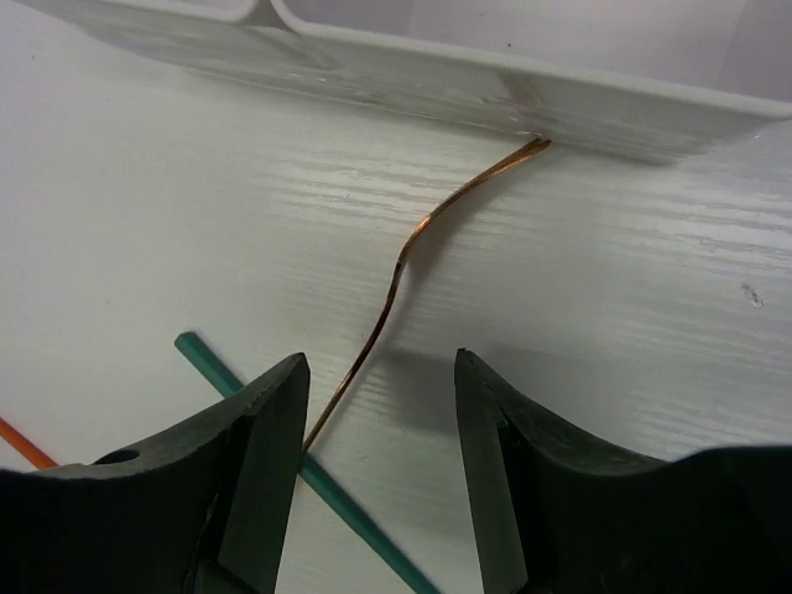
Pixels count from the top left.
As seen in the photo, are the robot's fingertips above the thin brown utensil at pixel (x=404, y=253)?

no

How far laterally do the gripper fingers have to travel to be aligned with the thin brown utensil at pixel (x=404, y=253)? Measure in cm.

right 0.7

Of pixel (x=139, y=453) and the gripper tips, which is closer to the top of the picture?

the gripper tips

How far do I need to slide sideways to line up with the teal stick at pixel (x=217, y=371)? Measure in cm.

left 6.5

